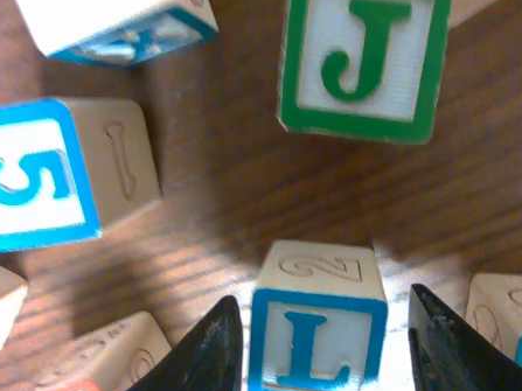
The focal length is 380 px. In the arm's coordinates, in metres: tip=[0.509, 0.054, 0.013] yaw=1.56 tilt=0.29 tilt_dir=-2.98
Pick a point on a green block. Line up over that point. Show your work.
Green block: pixel (366, 35)
Where the gripper would land: (313, 324)
Offset right in the image ≈ 0.010 m
Offset up in the image ≈ 0.066 m
Image right, in the arm's axes = (cos(yaw), sin(yaw)) = (cos(1.56), sin(1.56)) = (0.011, 1.000)
Image up, in the arm's axes = (-sin(yaw), cos(yaw)) = (-1.000, 0.011)
Move = offset right * image right + offset up * image up = 0.010 * (0.011, 1.000) + 0.066 * (-1.000, 0.011) = (-0.066, 0.011) m
Target = tip + move = (0.509, 0.054) + (-0.066, 0.011) = (0.443, 0.065) m
Distance to move = sqrt((-0.066)^2 + 0.011^2) = 0.067 m
Already lined up (within 0.02 m)? 0.067 >= 0.02, so no
